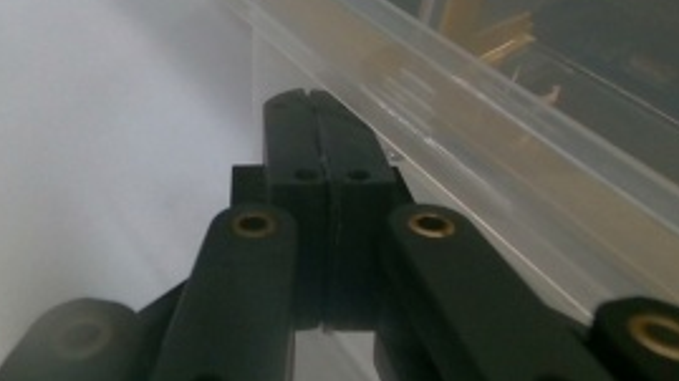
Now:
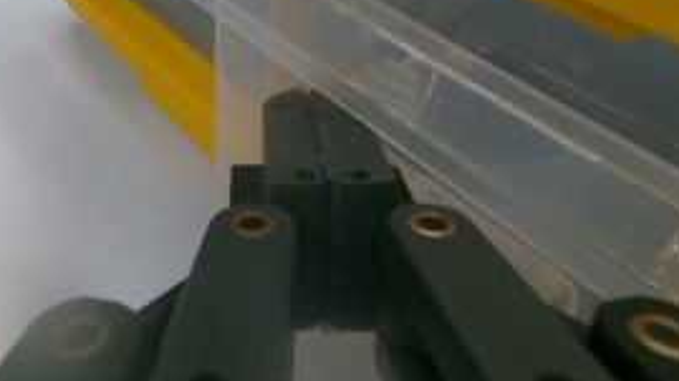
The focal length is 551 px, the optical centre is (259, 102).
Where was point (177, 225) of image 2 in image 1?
hidden
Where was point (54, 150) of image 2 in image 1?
[235, 90]
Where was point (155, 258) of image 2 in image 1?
hidden
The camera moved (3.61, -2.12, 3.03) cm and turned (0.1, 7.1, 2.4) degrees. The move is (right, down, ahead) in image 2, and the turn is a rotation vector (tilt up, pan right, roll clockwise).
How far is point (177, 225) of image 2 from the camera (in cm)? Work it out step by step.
Same point in image 1: hidden, so can't triangulate
Estimated depth ≈ 18.0 cm
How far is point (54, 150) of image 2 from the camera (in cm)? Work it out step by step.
Same point in image 1: (235, 90)
Lens distortion: small
Corrected for the turn = (235, 90) rotated by (-0.1, -7.1, -2.4) degrees = (165, 93)
Shift in x = 165 - 54 = 111 px
Pixels from centre = 165 - 259 = -94 px
Depth = (focal length × move right - pixels from centre × move ahead) / shift = (551 × 3.61 - (-94) × 3.03) / 111 = (1989.11 - (-284.82)) / 111 = 2273.93 / 111 = 20.5 cm
